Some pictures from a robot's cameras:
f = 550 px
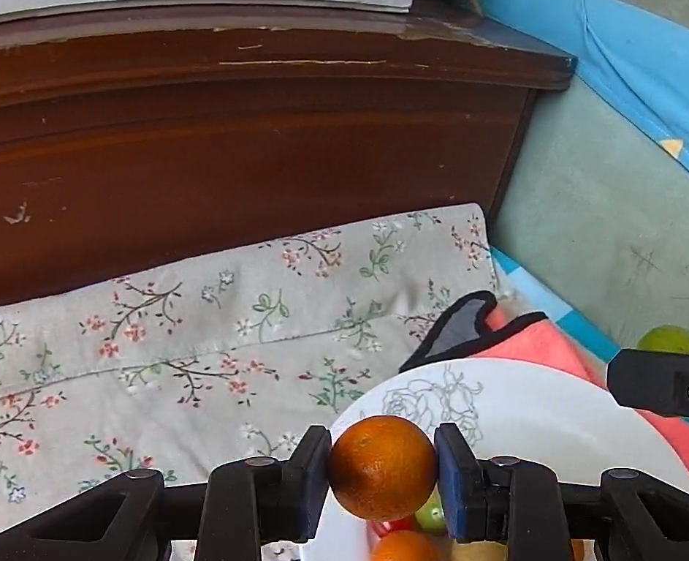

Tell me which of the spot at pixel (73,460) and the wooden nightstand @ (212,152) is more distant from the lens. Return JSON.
{"value": "wooden nightstand @ (212,152)"}
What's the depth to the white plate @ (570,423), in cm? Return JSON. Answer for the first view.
{"value_cm": 27.4}
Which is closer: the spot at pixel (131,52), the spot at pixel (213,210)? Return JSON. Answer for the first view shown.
{"value": "spot at pixel (131,52)"}
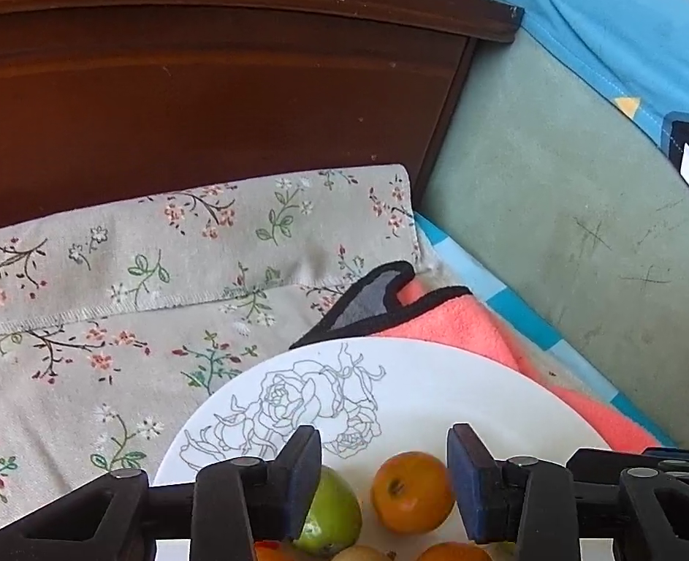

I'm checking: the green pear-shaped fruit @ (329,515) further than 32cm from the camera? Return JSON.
{"value": false}
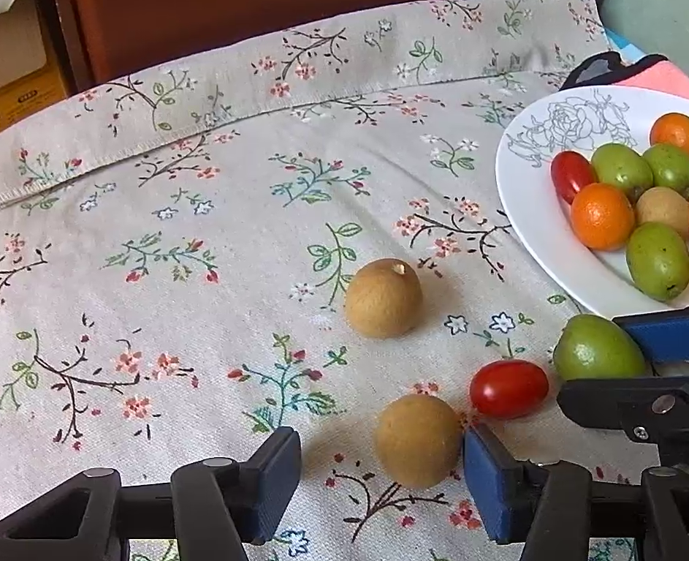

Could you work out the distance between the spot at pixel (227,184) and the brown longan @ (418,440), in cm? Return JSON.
{"value_cm": 16.4}
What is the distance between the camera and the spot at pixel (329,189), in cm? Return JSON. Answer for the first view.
{"value_cm": 36.0}
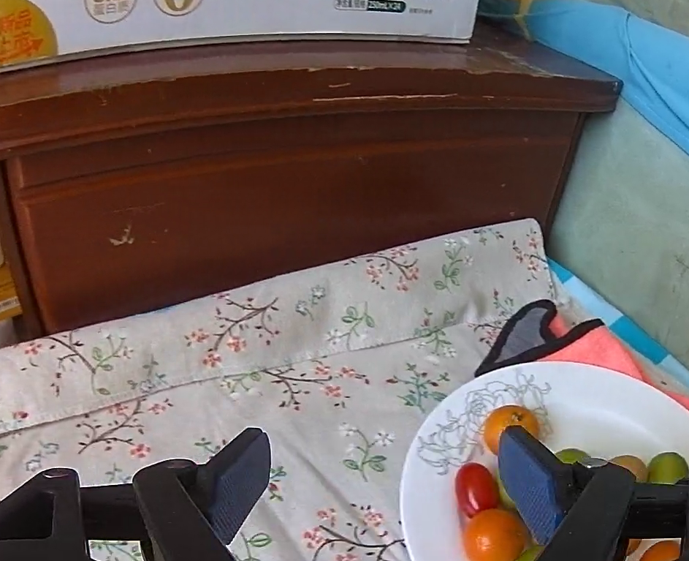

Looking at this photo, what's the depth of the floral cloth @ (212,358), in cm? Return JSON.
{"value_cm": 32.4}
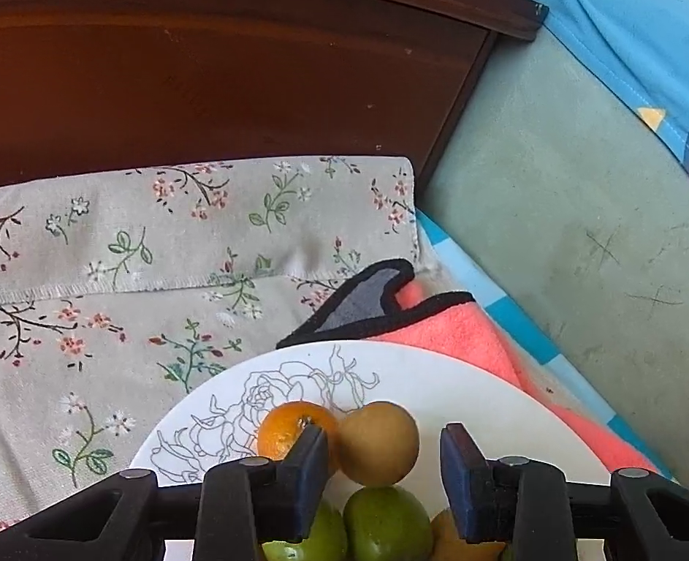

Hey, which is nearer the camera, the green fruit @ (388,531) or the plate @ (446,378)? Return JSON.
{"value": "green fruit"}
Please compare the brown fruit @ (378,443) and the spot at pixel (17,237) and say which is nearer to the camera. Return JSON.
{"value": "brown fruit @ (378,443)"}
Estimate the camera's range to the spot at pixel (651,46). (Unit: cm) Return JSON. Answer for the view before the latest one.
{"value_cm": 37.3}
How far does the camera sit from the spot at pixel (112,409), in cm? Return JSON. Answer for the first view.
{"value_cm": 26.4}
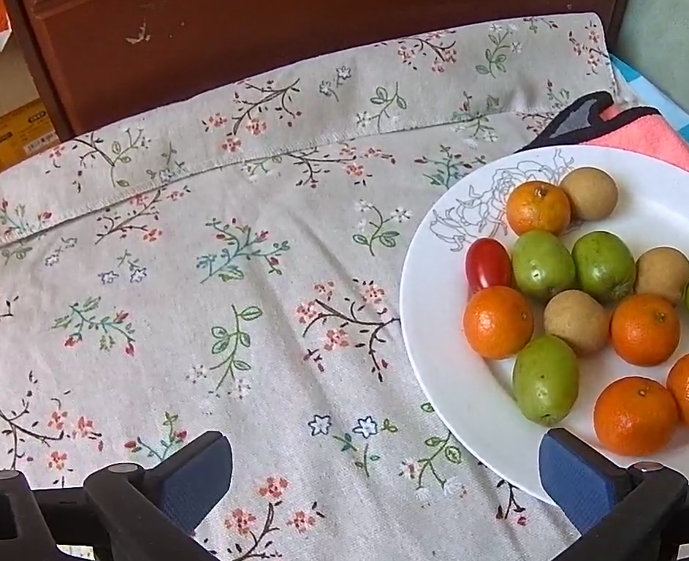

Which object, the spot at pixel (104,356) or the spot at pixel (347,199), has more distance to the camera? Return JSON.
{"value": "spot at pixel (347,199)"}
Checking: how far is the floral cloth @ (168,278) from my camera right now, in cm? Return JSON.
{"value_cm": 26.9}
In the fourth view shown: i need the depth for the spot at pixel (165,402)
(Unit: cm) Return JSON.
{"value_cm": 30.8}
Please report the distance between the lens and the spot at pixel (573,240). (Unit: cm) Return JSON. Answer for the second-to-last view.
{"value_cm": 33.2}
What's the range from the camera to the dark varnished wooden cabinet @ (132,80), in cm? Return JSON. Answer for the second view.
{"value_cm": 25.1}
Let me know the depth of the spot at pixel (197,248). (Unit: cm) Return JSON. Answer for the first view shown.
{"value_cm": 33.2}
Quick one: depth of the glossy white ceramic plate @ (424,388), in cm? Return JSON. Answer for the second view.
{"value_cm": 24.6}
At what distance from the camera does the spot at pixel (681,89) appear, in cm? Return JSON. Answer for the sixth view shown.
{"value_cm": 36.7}
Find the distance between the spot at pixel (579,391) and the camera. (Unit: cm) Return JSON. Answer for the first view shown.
{"value_cm": 28.5}
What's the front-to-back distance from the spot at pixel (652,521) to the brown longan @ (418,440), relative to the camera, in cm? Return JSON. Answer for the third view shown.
{"value_cm": 8.0}
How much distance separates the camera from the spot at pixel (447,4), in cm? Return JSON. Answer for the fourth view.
{"value_cm": 36.5}
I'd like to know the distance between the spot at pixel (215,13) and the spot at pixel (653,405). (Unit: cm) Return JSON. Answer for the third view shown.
{"value_cm": 30.7}
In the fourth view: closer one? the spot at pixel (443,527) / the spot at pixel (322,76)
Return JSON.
{"value": "spot at pixel (443,527)"}
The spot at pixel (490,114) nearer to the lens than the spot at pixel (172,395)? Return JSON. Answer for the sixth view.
{"value": false}
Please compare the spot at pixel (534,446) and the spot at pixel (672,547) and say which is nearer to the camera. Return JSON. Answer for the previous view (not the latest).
{"value": "spot at pixel (672,547)"}
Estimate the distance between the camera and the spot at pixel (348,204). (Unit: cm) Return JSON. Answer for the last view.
{"value_cm": 29.3}
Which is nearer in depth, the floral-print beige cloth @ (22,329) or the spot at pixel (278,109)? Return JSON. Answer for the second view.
{"value": "floral-print beige cloth @ (22,329)"}
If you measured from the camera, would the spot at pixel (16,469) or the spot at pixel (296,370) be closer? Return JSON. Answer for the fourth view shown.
{"value": "spot at pixel (16,469)"}
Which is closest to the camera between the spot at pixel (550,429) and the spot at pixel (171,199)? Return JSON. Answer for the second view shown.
{"value": "spot at pixel (550,429)"}
